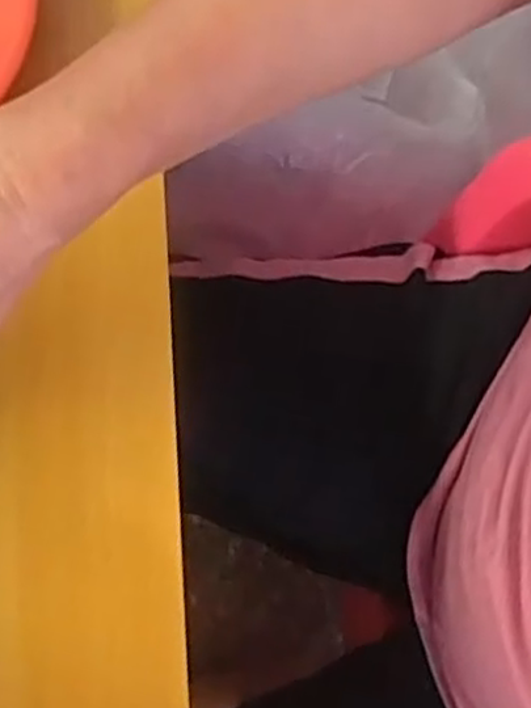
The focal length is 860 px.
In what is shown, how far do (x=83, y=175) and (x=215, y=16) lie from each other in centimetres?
6.8

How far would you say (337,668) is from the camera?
51.9 cm

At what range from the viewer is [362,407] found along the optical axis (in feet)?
1.70

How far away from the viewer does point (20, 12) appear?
365 millimetres

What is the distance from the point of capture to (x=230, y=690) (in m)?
0.75

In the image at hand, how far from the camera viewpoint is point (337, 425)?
1.708 ft

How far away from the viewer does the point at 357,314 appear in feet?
1.66

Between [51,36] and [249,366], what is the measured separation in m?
0.21

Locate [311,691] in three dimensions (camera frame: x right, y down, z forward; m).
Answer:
(0.026, 0.199, 0.503)

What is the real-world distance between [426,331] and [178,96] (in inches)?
10.06

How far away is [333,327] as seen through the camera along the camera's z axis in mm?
509

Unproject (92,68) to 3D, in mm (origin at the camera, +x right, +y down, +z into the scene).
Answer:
(-58, -93, 286)

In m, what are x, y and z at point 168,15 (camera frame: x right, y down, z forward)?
(-0.033, -0.110, 0.291)

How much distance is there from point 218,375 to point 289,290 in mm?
64

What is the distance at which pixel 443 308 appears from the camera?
0.50 m

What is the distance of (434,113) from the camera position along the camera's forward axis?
574 millimetres

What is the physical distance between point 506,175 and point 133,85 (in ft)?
0.84

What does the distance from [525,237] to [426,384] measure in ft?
0.31
